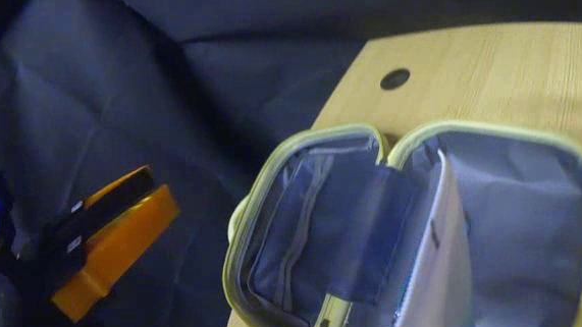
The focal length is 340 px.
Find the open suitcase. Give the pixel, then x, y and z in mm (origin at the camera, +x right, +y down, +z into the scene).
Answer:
(537, 243), at (218, 80, 225)

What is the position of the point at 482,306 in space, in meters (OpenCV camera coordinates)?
(0.166, 0.149, 0.234)

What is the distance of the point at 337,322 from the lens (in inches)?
11.09

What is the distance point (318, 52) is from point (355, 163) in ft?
1.300

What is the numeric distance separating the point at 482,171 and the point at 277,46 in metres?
0.564

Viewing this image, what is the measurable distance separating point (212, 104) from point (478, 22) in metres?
0.651

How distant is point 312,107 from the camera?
834mm

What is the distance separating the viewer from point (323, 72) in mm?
752

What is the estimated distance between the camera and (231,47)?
2.418 feet

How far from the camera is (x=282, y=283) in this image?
0.417 metres

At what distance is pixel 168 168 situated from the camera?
871mm

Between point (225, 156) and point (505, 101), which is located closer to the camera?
point (505, 101)

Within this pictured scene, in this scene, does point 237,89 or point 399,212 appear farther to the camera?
point 237,89

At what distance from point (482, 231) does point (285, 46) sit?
60.8 cm

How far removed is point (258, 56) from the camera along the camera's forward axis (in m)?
0.744

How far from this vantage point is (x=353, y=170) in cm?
42.8

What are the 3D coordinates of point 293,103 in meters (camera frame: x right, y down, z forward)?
(-0.003, -0.173, 0.841)

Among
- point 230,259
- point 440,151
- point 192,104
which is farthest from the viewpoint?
point 192,104
